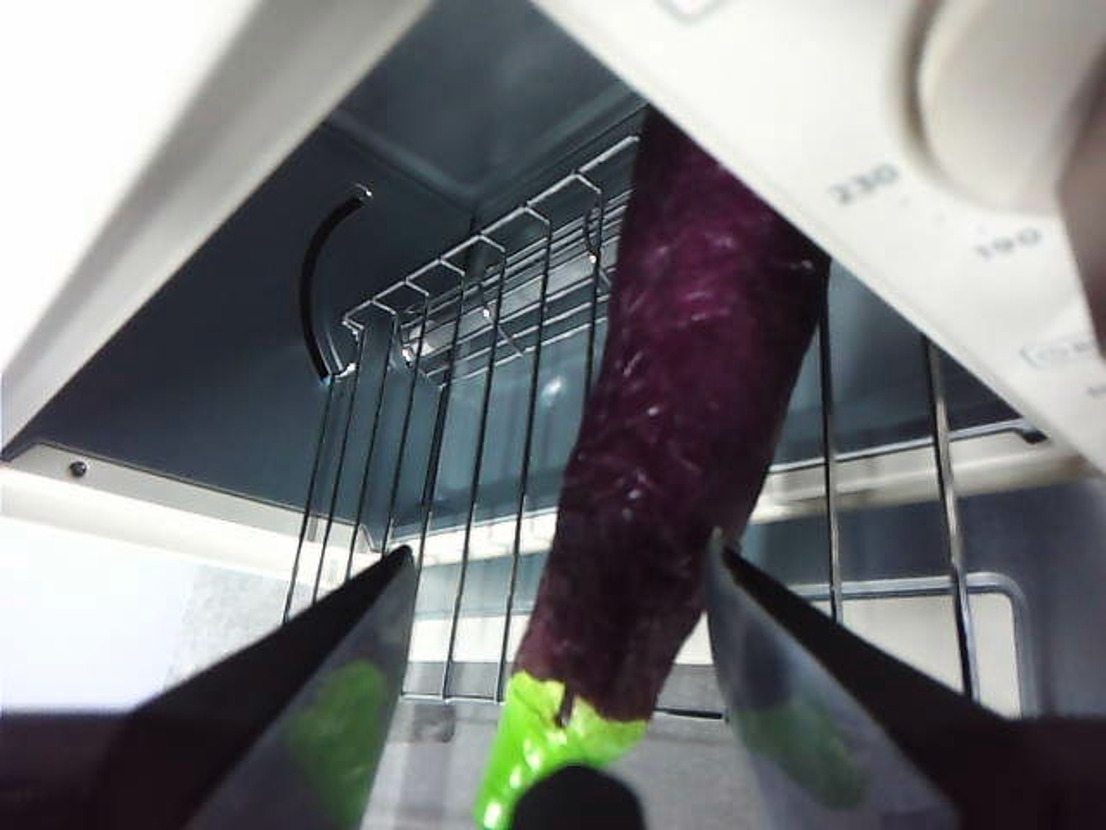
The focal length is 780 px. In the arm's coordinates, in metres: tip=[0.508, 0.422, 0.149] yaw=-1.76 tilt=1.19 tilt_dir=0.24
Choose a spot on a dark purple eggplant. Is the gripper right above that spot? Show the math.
Dark purple eggplant: at (692, 417)
Going straight down, the gripper lands at: (566, 562)
Offset right in the image ≈ 0.027 m
Offset up in the image ≈ 0.018 m
Image right, in the arm's axes = (cos(yaw), sin(yaw)) = (cos(-1.76), sin(-1.76)) = (-0.188, -0.982)
Image up, in the arm's axes = (-sin(yaw), cos(yaw)) = (0.982, -0.188)
Move = offset right × image right + offset up × image up = 0.027 × (-0.188, -0.982) + 0.018 × (0.982, -0.188) = (0.013, -0.030) m
New position = tip + move = (0.508, 0.422) + (0.013, -0.030) = (0.521, 0.392) m
Length of the move = √(0.013² + (-0.030)²) = 0.033 m
Lined up (within 0.02 m)? 0.033 ≥ 0.02, so no
